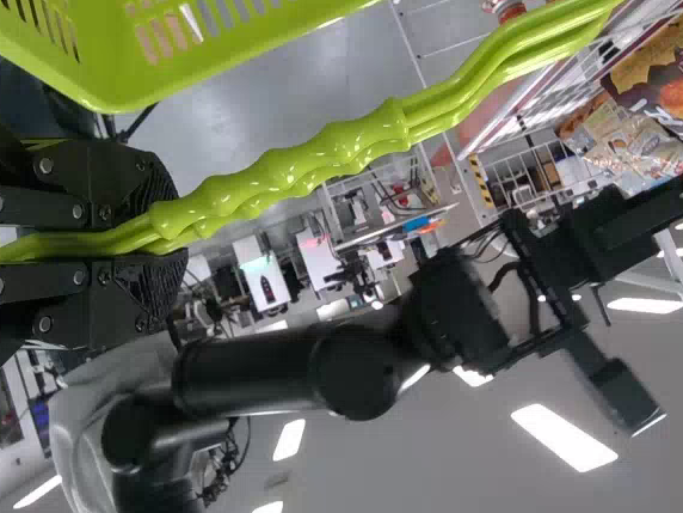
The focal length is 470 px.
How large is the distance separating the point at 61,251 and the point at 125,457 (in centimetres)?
35.6

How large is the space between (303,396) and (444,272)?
0.147 meters

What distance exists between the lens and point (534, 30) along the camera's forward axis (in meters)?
0.145

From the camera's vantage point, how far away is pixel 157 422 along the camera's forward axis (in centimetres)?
44.4

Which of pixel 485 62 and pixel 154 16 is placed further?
pixel 154 16

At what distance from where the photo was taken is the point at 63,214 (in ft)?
0.501

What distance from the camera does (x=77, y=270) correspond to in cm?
15.6

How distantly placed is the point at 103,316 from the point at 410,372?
0.248 meters

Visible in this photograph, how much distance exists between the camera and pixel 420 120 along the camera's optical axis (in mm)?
156

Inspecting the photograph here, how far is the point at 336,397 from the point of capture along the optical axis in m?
0.352

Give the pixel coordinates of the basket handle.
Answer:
(309, 170)

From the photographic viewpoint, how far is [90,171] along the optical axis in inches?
6.38

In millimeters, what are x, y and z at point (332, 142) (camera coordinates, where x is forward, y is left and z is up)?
(154, 3, 37)

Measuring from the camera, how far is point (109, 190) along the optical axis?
0.553ft

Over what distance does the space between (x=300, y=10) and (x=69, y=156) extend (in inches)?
8.06

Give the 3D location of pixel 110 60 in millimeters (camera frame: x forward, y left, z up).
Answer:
(294, 147, 125)

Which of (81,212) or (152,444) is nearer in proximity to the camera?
(81,212)

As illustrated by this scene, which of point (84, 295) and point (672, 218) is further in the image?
point (672, 218)
